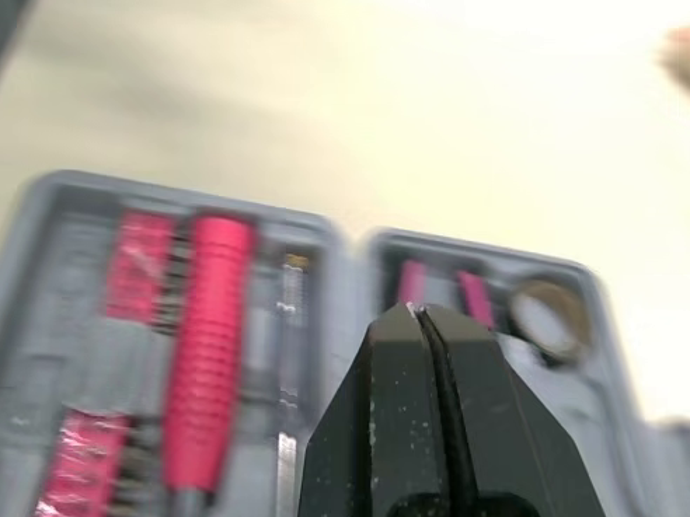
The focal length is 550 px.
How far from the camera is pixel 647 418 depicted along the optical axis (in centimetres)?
22.8

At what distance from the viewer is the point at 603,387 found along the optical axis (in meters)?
0.225

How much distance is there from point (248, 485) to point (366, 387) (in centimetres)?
11.8

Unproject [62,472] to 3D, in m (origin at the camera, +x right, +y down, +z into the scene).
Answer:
(-0.079, 0.060, 0.155)

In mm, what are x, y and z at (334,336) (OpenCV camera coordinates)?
(-4, 28, 198)

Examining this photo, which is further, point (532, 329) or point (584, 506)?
point (532, 329)

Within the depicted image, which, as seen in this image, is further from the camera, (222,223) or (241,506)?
(222,223)

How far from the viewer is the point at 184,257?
8.21 inches

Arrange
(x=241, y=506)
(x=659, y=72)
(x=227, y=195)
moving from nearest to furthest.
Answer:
(x=241, y=506) < (x=227, y=195) < (x=659, y=72)

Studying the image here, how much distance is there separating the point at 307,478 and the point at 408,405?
0.014 m

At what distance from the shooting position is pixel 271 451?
178mm

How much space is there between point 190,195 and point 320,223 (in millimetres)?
51

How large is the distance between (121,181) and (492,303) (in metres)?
0.158

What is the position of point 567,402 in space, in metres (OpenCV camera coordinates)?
(0.091, 0.059, 0.218)

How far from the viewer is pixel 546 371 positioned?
0.224 metres

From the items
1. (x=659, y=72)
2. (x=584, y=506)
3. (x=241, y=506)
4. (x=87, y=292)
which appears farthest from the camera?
(x=659, y=72)

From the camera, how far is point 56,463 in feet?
0.514

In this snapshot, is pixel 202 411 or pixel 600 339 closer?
pixel 202 411

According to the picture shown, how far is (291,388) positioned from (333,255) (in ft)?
0.177

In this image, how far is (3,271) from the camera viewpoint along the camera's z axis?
0.185 meters

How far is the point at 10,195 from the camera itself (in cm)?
21.2

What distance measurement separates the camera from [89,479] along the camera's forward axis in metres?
0.156

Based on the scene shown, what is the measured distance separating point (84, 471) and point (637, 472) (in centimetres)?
19.4
